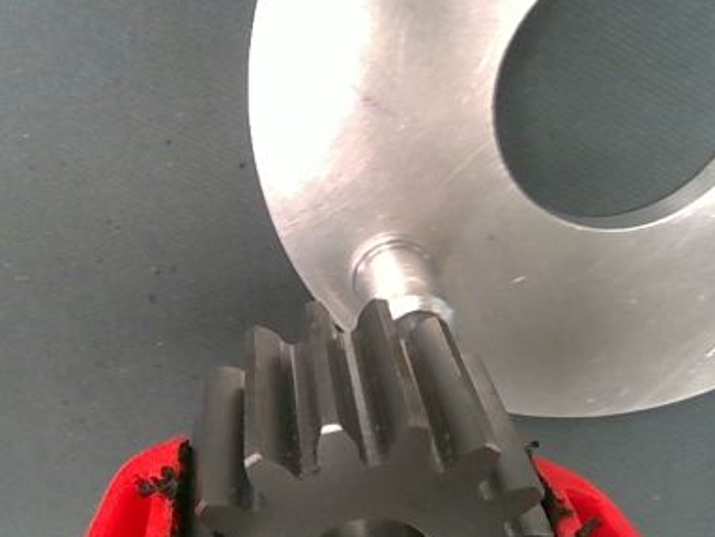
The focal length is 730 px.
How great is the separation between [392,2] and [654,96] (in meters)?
0.06

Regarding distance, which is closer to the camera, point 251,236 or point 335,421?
point 335,421

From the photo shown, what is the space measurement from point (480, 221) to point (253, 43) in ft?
0.18

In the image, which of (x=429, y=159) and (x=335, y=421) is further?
(x=429, y=159)

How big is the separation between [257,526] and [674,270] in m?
0.11

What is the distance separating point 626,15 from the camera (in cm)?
13.9

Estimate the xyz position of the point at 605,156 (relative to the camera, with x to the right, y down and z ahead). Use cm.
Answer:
(4.8, -2.2, 14.9)

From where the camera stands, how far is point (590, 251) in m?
0.15

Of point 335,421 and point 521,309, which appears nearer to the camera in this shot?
point 335,421

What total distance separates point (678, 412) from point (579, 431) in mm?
23

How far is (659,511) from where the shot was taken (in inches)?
7.37

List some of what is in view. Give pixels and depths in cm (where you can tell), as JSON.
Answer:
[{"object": "plate", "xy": [420, 66], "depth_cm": 13.3}, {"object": "smaller gear", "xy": [364, 534]}, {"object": "bare peg", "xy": [405, 281], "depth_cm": 13.2}]

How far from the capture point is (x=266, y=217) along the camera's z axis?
14.5cm

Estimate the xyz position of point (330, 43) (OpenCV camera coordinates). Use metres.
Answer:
(-0.005, -0.039, 0.129)

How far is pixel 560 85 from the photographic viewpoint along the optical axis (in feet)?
0.47

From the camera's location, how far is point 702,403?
0.17 meters

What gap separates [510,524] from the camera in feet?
0.27

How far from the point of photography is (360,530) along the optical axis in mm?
91
